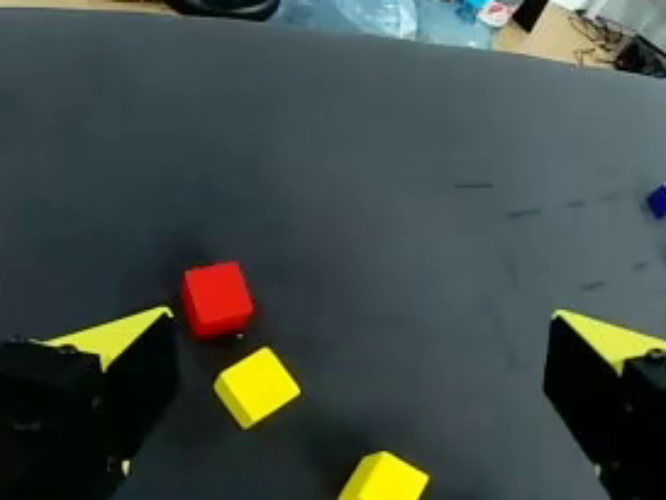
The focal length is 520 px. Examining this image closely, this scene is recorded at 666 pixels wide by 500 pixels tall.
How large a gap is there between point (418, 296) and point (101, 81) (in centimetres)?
27.1

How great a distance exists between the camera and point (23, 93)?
30.1 centimetres

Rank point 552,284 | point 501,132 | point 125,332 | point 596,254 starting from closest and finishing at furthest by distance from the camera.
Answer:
point 125,332
point 552,284
point 596,254
point 501,132

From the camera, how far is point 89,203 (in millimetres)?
289

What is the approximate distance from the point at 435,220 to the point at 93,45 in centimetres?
29.8

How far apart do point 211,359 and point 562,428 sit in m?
0.243

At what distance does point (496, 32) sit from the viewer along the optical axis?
2013 millimetres

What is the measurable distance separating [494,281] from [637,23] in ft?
10.428

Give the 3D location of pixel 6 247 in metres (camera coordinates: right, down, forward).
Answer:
(-0.187, 0.009, 0.255)

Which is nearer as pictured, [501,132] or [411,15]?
[501,132]

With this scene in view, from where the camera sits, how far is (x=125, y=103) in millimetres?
333

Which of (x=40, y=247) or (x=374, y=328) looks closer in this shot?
(x=40, y=247)

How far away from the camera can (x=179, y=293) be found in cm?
28.7

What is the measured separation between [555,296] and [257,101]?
283mm

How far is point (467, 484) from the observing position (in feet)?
0.946

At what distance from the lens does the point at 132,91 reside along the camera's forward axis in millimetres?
340

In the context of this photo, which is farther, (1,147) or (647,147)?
(647,147)

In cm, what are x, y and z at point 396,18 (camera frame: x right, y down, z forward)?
(16.0, -58.1, 119.4)

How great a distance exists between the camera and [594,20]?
2568 millimetres

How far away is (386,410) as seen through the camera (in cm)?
29.7

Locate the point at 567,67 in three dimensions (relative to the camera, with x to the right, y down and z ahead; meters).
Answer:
(0.317, -0.235, 0.607)

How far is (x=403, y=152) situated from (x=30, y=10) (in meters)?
0.335

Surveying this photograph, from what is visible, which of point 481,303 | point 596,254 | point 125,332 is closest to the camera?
point 125,332
